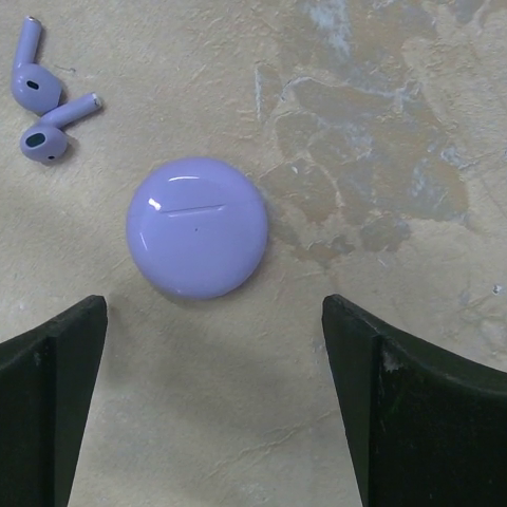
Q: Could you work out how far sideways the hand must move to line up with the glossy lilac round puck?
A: left by 6 mm
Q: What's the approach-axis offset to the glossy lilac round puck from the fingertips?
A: ~15 mm
